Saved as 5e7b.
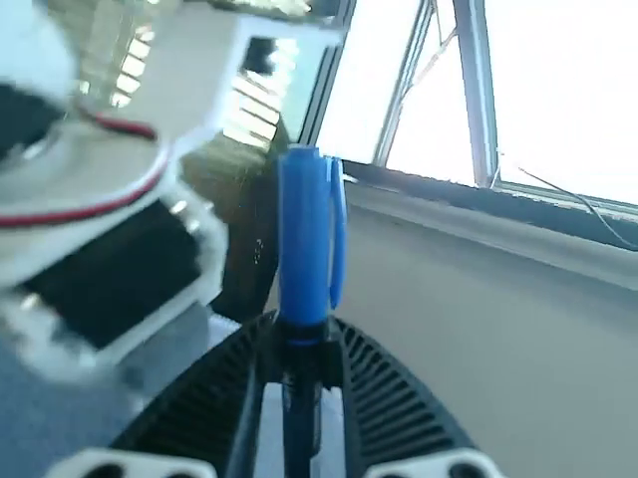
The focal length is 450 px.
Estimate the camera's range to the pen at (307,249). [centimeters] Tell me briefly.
The depth of the pen at (307,249) is 10.8 cm.

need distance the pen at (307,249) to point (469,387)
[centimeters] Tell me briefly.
The straight-line distance between the pen at (307,249) and point (469,387) is 43.7 cm.

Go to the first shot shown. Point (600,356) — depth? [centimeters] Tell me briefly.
Measured from the camera, point (600,356) is 40.1 cm away.

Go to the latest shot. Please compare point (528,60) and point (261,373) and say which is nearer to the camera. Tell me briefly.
Of the two, point (528,60) and point (261,373), the one nearest the camera is point (261,373).

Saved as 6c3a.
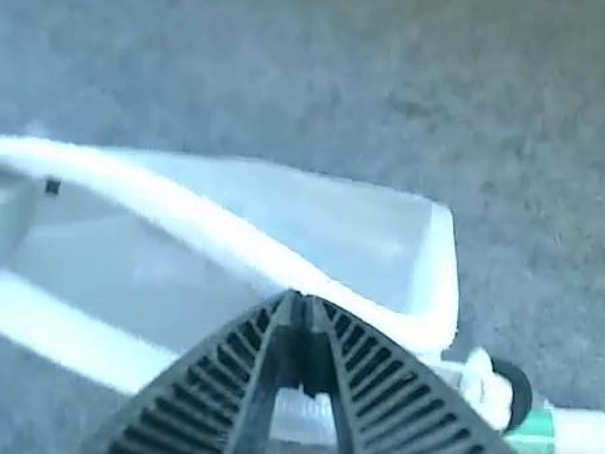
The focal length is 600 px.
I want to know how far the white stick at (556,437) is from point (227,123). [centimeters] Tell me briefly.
Going straight from the white stick at (556,437) to point (227,123) covers 21.2 cm.

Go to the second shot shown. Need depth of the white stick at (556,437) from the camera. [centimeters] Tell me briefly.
Along the camera's viewing axis, the white stick at (556,437) is 22.5 cm out.

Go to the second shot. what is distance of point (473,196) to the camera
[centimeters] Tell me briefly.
Point (473,196) is at a depth of 27.9 cm.

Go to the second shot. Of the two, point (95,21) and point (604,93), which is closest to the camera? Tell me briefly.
From the camera's viewpoint, the closer of point (95,21) and point (604,93) is point (604,93).

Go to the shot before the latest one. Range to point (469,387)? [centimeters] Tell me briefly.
From where the picture was taken, point (469,387) is about 48.5 cm away.

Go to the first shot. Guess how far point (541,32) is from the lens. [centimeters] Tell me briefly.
Point (541,32) is at a depth of 81.5 cm.

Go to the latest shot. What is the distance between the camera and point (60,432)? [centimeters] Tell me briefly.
Looking through the camera, point (60,432) is about 26.6 cm away.

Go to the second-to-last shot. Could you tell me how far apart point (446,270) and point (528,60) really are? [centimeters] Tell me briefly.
As the crow flies, point (446,270) to point (528,60) is 55.6 cm.

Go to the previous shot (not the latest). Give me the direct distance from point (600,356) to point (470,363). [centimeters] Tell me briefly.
Point (600,356) and point (470,363) sit about 12.7 cm from each other.

